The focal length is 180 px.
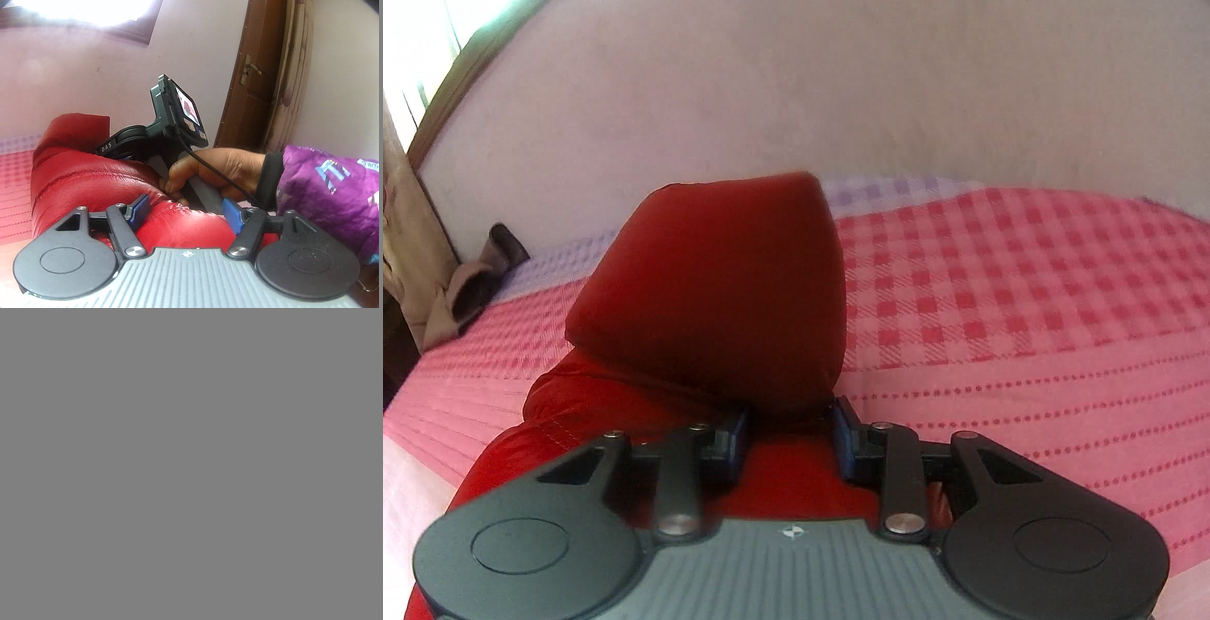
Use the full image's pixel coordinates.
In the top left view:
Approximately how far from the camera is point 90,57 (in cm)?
40.7

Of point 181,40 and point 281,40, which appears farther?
point 281,40

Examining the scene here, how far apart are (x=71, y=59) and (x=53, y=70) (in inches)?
2.54

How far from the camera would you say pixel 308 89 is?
123.9 centimetres

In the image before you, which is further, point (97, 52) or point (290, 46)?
point (290, 46)

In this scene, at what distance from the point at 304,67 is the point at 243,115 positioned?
0.892 meters

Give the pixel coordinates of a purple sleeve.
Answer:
(331, 189)

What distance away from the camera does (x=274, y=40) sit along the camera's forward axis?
99.4 cm

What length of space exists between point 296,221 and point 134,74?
1.972 feet

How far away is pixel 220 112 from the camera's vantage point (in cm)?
87.6

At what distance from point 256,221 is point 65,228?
0.098 metres

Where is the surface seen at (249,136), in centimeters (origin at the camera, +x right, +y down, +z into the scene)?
(40.8, -15.0, 114.7)

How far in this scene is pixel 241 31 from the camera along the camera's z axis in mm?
750

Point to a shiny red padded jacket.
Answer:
(95, 179)

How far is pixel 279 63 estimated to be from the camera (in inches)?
43.91

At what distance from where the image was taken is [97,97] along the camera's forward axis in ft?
1.564

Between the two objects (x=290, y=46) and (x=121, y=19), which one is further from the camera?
(x=290, y=46)

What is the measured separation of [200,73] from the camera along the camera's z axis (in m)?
0.701

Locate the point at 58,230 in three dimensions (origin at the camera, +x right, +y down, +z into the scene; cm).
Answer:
(-6.4, 3.6, 6.3)

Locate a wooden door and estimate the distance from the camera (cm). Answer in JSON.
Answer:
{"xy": [251, 78], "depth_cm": 94.5}
